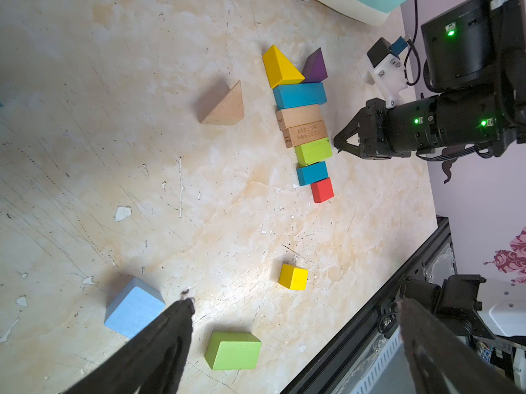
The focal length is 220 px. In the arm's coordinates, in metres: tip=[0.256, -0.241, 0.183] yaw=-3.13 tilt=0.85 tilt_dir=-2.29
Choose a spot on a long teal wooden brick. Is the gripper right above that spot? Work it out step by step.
Long teal wooden brick: at (299, 95)
Where the gripper would land: (191, 258)
Offset right in the image ≈ 0.128 m
Offset up in the image ≈ 0.201 m
Image right, in the arm's axes = (cos(yaw), sin(yaw)) = (cos(-3.13), sin(-3.13)) = (-1.000, -0.012)
Image up, in the arm's axes = (-sin(yaw), cos(yaw)) = (0.012, -1.000)
Move = offset right × image right + offset up × image up = 0.128 × (-1.000, -0.012) + 0.201 × (0.012, -1.000) = (-0.126, -0.203) m
New position = tip + move = (0.256, -0.241) + (-0.126, -0.203) = (0.130, -0.444) m
Length of the move = √((-0.126)² + (-0.203)²) = 0.239 m
Lined up (within 0.02 m)? 0.239 ≥ 0.02, so no
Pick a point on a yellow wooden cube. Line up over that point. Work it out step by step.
Yellow wooden cube: at (292, 279)
Where the gripper would land: (191, 258)
Offset right in the image ≈ 0.116 m
Offset up in the image ≈ -0.033 m
Image right, in the arm's axes = (cos(yaw), sin(yaw)) = (cos(-3.13), sin(-3.13)) = (-1.000, -0.012)
Image up, in the arm's axes = (-sin(yaw), cos(yaw)) = (0.012, -1.000)
Move = offset right × image right + offset up × image up = 0.116 × (-1.000, -0.012) + (-0.033) × (0.012, -1.000) = (-0.116, 0.032) m
New position = tip + move = (0.256, -0.241) + (-0.116, 0.032) = (0.140, -0.209) m
Length of the move = √((-0.116)² + 0.032²) = 0.120 m
Lined up to begin with (within 0.02 m)? 0.120 ≥ 0.02, so no
